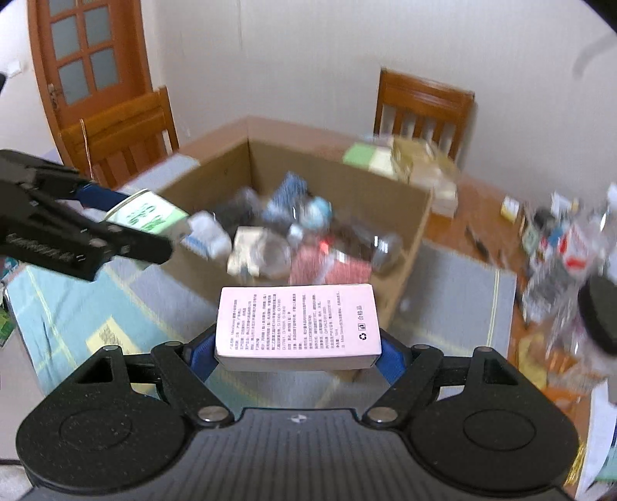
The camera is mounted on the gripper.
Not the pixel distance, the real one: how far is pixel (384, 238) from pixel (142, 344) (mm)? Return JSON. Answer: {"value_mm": 321}
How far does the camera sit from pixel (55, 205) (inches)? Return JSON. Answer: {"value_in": 3.8}
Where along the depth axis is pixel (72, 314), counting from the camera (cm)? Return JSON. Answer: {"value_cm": 31.3}
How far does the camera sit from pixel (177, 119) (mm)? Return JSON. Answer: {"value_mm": 1792}
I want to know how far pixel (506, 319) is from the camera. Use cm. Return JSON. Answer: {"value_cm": 30.9}
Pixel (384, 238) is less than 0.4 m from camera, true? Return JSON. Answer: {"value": true}
